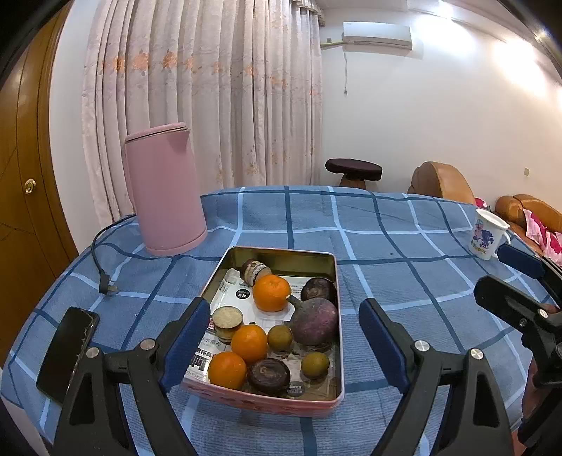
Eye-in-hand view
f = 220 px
From the lens, the large purple fruit near x=314, y=324 is about 8 inches away.
The range from the camera to the pink kettle near x=165, y=189 is 12 inches.
From the viewpoint of this photo, the pink tin box near x=338, y=316 is 8 inches away.
The 3D distance between the large purple fruit near x=314, y=324 and the pink tin box near x=338, y=316 comes to 1 inch.
Relative to the camera, the spot at x=187, y=156 sits at a depth of 13 inches.
The spot at x=239, y=359 has a depth from the camera of 7 inches.
For the spot at x=233, y=266 versus the spot at x=137, y=324, the deeper object is the spot at x=233, y=266.
The distance from the camera to the spot at x=298, y=143 is 82 inches.
